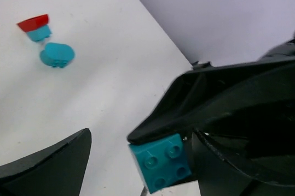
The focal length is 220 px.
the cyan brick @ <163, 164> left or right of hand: right
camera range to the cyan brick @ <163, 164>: 0.14 meters
